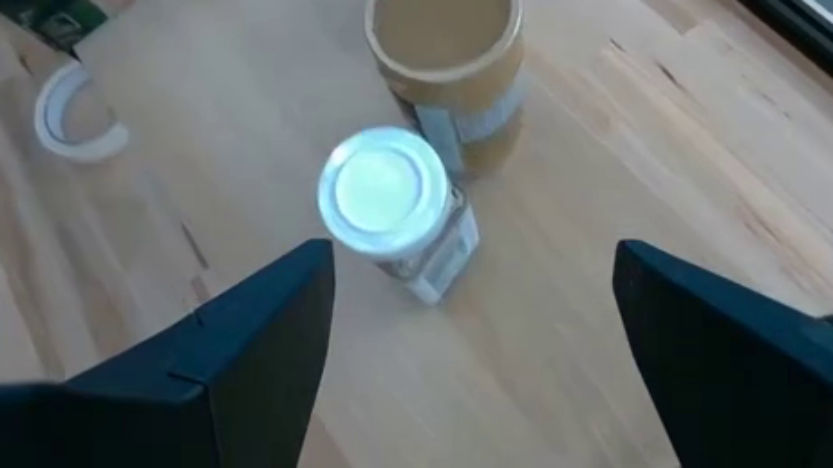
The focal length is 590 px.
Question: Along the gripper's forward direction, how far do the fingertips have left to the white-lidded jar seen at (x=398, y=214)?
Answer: 0.068m along the approach axis.

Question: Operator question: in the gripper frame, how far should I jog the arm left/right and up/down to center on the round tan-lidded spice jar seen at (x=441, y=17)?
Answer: Move 0.004m left and 0.031m up.

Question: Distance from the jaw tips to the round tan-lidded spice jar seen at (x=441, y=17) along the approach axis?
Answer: Approx. 0.121m.

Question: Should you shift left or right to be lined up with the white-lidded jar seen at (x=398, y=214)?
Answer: Left!

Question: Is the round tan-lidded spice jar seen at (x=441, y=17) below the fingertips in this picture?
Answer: No.

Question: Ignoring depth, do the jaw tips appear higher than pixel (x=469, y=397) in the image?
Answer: Yes.

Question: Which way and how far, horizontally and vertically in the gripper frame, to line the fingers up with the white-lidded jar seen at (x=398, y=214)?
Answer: Move the gripper 0.018m left and 0.022m down.

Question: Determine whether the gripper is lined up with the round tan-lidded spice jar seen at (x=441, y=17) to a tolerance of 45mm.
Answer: Yes.

